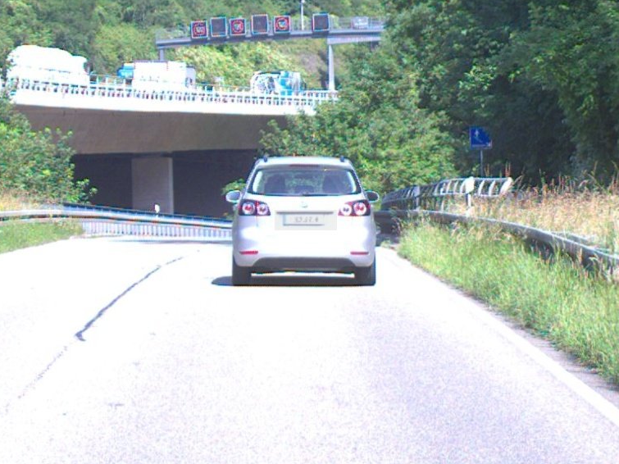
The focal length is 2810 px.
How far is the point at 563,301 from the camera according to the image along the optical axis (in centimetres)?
2382

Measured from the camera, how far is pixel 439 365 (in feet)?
66.1

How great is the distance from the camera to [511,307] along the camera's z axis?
27197 millimetres

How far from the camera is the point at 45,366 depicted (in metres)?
20.0

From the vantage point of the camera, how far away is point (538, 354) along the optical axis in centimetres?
2103

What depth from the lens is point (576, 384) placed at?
1853cm

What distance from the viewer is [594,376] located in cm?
1925
